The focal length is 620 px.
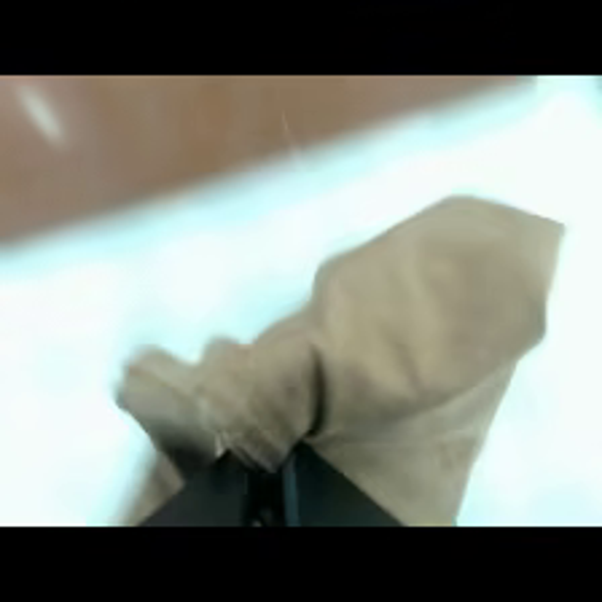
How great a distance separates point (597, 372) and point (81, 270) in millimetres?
382

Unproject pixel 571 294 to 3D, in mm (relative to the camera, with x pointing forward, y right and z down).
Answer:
(412, 206, -27)

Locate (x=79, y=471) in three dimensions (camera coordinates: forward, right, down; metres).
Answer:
(0.461, -0.136, 0.103)

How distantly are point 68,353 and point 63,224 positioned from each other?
4.35 inches

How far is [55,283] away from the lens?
49.8 cm

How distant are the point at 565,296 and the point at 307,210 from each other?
0.191 meters

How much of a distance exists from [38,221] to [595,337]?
1.408 feet

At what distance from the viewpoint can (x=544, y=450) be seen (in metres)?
0.392

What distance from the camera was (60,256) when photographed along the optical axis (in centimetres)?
50.3

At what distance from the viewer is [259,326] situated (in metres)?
0.455

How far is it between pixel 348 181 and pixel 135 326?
0.198 metres

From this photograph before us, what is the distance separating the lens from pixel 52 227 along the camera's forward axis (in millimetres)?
511

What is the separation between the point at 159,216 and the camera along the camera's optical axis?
0.495 m

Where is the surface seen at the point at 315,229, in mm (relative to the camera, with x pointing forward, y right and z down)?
(467, 41, -80)

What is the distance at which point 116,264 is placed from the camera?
1.613 feet

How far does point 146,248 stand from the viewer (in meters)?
0.491

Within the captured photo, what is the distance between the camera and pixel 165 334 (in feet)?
1.538

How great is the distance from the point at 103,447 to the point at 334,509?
0.352 m
